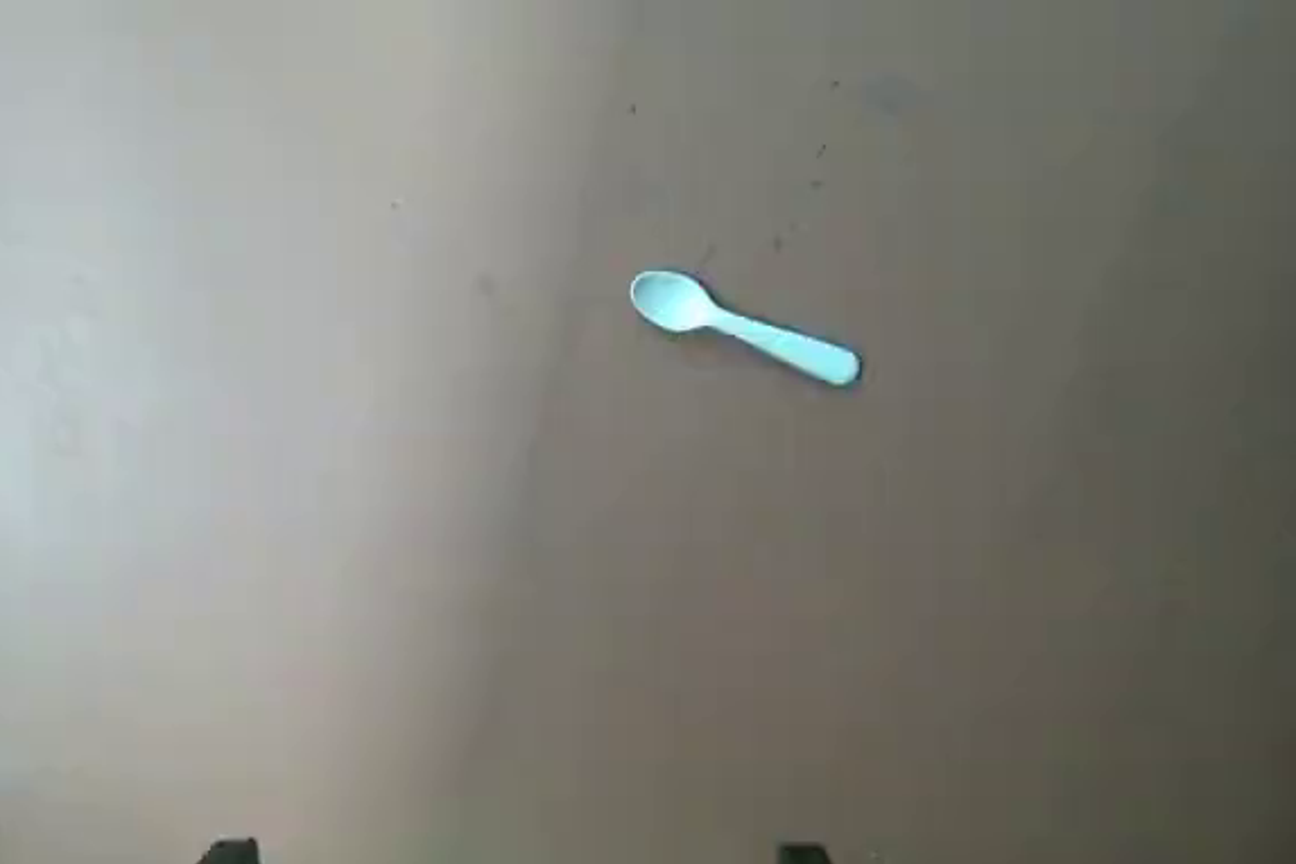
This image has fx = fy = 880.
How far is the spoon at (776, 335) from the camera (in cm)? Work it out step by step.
Physical size: about 16.0 cm
Opposite edges: (629, 287), (861, 364)
Size in the image = sqrt((861 - 629)^2 + (364 - 287)^2) = 244 px
Depth = focal length * physical size / size in the image = 880 * 16.0 / 244 = 57.7 cm
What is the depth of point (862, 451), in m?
0.59
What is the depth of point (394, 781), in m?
0.64
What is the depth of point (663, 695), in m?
0.63
